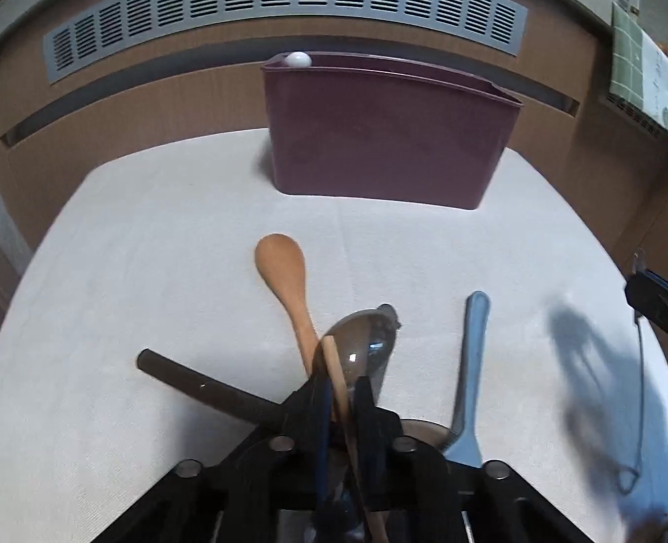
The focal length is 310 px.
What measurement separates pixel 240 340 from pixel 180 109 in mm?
301

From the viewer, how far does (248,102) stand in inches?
12.01

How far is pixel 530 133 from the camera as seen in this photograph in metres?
0.354

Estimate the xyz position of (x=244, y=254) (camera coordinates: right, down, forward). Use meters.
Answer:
(-0.058, -0.012, 0.192)

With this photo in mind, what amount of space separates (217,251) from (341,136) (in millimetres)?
115

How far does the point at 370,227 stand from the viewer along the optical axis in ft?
0.706

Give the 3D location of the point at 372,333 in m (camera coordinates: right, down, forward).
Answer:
(0.019, 0.030, 0.145)

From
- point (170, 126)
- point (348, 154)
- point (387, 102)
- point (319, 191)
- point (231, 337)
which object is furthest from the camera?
point (170, 126)

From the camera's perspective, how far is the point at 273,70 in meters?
0.162

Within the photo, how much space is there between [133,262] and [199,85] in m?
0.226

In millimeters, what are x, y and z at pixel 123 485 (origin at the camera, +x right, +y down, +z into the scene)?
(-102, 97, 91)

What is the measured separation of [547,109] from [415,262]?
1.234 ft

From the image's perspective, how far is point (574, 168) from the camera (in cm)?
39.5

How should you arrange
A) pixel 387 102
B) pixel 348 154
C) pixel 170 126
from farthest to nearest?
pixel 170 126, pixel 348 154, pixel 387 102

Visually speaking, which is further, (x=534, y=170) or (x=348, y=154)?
(x=534, y=170)

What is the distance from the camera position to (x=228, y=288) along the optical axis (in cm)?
17.3

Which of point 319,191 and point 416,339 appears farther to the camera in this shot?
point 319,191

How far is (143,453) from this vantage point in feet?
0.342

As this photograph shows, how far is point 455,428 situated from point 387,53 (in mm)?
364

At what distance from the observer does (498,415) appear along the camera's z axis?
0.413ft

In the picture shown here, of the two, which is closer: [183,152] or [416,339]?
[416,339]

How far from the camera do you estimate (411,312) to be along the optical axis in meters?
0.167

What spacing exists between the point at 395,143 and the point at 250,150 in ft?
0.538
